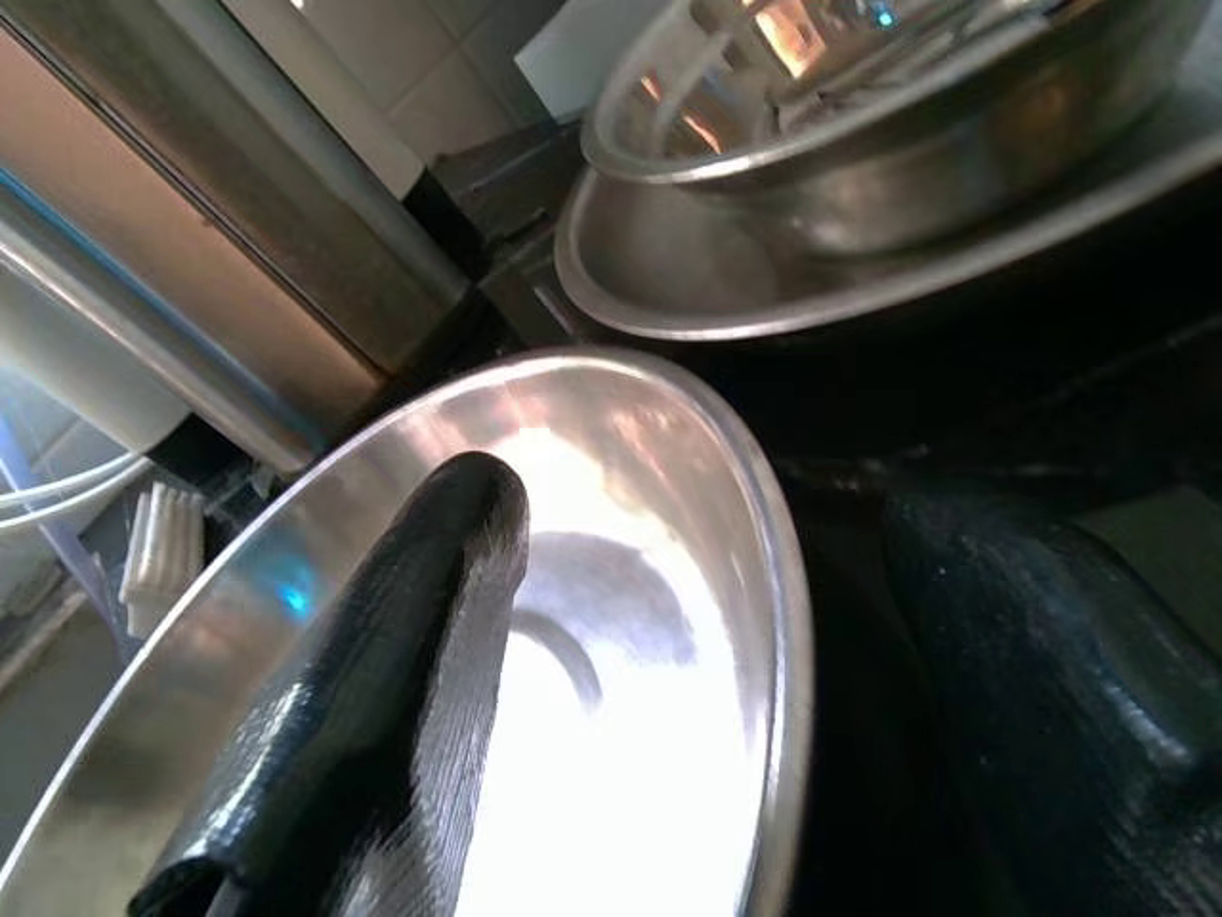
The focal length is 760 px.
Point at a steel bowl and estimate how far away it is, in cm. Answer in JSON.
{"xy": [940, 148], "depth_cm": 13.1}
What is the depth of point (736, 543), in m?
0.121
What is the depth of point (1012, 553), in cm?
7.0
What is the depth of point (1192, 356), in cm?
12.1
